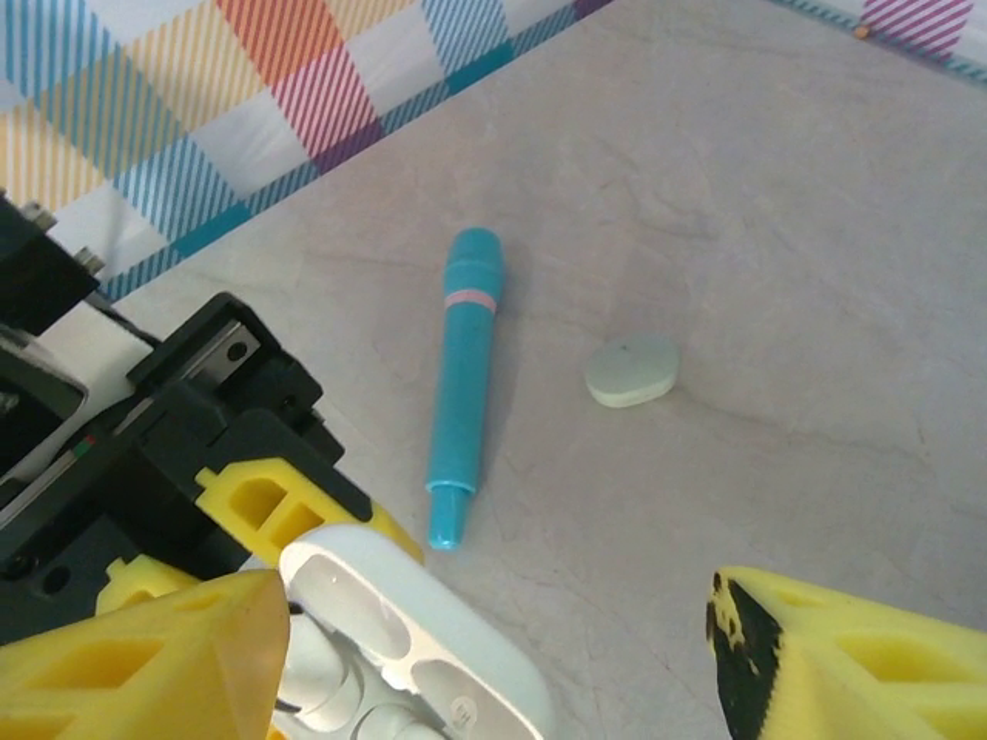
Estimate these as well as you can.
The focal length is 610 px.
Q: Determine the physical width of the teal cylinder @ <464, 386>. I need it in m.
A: 0.034 m
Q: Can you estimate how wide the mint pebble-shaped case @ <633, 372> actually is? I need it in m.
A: 0.043 m
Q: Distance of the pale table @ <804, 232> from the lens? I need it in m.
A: 0.431 m
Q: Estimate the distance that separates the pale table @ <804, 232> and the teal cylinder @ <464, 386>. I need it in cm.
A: 26.7 cm
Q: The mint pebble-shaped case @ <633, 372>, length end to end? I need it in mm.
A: 61 mm
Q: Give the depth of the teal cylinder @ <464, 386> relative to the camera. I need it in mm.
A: 401 mm
